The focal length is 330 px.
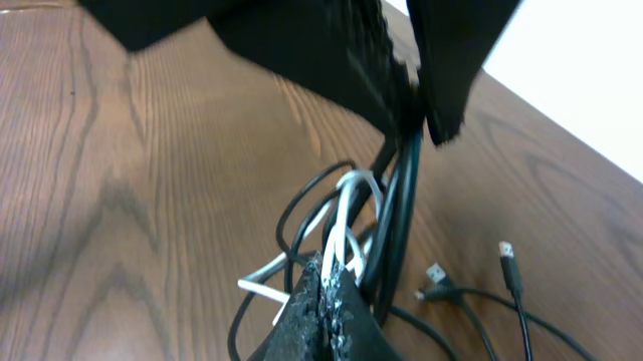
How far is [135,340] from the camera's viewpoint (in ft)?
0.77

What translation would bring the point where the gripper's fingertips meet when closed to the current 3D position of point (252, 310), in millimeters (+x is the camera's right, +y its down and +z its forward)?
(-52, 69, 161)

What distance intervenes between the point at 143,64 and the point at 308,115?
27.2 cm

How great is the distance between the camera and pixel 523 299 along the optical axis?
278 mm

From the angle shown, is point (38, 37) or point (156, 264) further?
point (38, 37)

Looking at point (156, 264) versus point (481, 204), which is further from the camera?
point (481, 204)

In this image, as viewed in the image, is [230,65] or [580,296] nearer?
[580,296]

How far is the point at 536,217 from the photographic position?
1.117 ft

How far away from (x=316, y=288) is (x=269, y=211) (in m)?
0.24

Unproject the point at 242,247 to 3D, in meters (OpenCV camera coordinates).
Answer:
(-0.068, 0.062, 0.293)

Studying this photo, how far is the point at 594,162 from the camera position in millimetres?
407

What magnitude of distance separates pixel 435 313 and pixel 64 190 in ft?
1.20

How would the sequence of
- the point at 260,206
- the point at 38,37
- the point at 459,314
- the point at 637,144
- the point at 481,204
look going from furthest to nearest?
the point at 38,37
the point at 637,144
the point at 481,204
the point at 260,206
the point at 459,314

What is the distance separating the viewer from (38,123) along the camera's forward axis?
38.2 centimetres

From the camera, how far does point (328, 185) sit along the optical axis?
0.35 m

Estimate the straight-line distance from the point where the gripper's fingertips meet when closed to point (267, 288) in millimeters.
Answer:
185

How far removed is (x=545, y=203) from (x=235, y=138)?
1.172 feet

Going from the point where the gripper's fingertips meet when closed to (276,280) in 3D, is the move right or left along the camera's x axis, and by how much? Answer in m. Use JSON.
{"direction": "left", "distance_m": 0.035}

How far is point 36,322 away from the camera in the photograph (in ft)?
0.78

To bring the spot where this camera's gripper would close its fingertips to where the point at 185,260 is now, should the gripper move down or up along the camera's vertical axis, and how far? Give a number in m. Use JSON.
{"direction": "down", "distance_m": 0.036}

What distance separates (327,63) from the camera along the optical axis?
0.195ft

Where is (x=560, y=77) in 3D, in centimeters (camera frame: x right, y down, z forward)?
(33.3, -13.9, 44.4)

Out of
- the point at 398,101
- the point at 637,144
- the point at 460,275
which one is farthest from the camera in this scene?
the point at 637,144

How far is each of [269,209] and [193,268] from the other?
88mm

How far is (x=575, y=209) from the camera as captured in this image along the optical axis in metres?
0.35

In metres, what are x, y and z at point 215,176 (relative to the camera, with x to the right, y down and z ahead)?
(-0.109, -0.002, 0.346)

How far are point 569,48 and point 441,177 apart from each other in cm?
26.2
